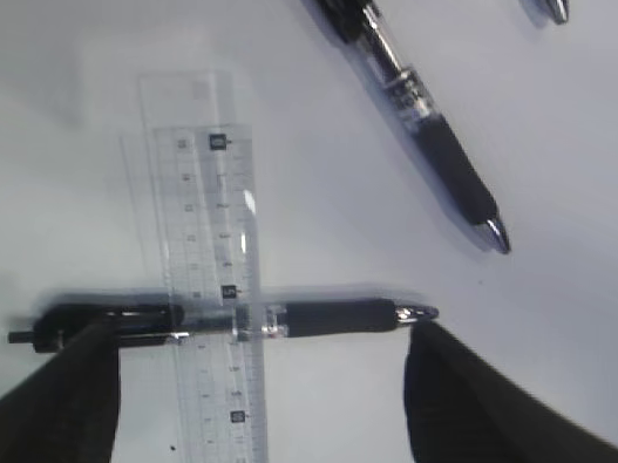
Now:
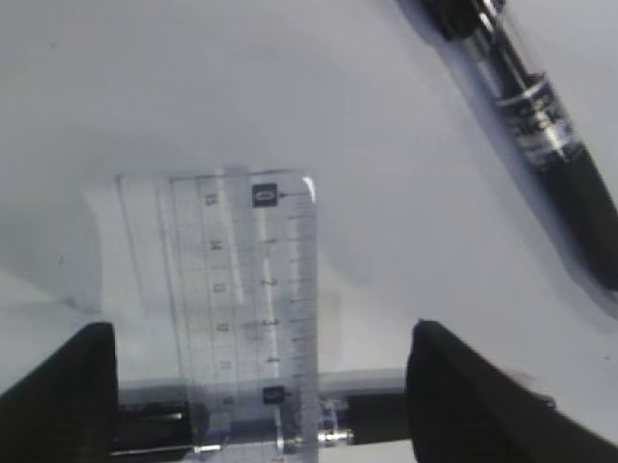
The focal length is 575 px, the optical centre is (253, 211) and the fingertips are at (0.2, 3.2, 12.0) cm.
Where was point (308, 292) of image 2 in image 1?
[250, 214]
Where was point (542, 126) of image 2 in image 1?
[410, 102]
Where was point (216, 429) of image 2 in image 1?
[189, 322]
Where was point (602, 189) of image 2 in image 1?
[457, 147]
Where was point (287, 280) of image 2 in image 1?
[235, 204]
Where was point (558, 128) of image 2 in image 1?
[422, 104]
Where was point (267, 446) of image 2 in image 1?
[226, 333]
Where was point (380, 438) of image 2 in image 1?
[309, 334]
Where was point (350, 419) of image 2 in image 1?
[287, 320]
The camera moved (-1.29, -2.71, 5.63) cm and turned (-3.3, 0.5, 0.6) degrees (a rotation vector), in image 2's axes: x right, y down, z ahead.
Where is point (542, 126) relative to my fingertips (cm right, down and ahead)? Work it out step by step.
Same point in image 1: (410, 102)
Lens distortion: small
With the camera's turn undone = (410, 102) rotated by (3.3, -0.5, -0.6) degrees = (405, 66)
Shift in x = 405 - 542 = -137 px
Pixels from centre = 405 - 253 = 152 px
Depth = (focal length * move right - pixels from centre * move ahead) / shift = (575 * (-1.29) - 152 * 5.63) / (-137) = (-741.75 - 855.76) / (-137) = -1597.51 / (-137) = 11.7 cm
Right of the camera = (x - centre x) * depth / focal length = (542 - 253) * 11.7 / 575 = 5.9 cm
Down from the camera = (y - centre y) * depth / focal length = (126 - 211) * 11.7 / 575 = -1.7 cm
Offset = (right, down, depth) - fingertips = (5.9, -1.7, 11.7) - (0.2, 3.2, 12.0) = (5.7, -4.9, -0.3) cm
Between the fingers? no
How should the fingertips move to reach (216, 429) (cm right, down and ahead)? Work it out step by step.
Same point in image 1: (189, 322)
Lens distortion: small
With the camera's turn undone = (189, 322) rotated by (3.3, -0.5, -0.6) degrees = (186, 289)
Shift in y = 289 - 429 = -140 px
Pixels from centre = 289 - 211 = 78 px
Depth = (focal length * move down - pixels from centre * move ahead) / shift = (575 * (-2.71) - 78 * 5.63) / (-140) = (-1558.25 - 439.14) / (-140) = -1997.39 / (-140) = 14.3 cm
Right of the camera = (x - centre x) * depth / focal length = (216 - 253) * 14.3 / 575 = -0.9 cm
Down from the camera = (y - centre y) * depth / focal length = (429 - 211) * 14.3 / 575 = 5.4 cm
Offset = (right, down, depth) - fingertips = (-0.9, 5.4, 14.3) - (0.2, 3.2, 12.0) = (-1.1, 2.2, 2.3) cm
Between the fingers? no
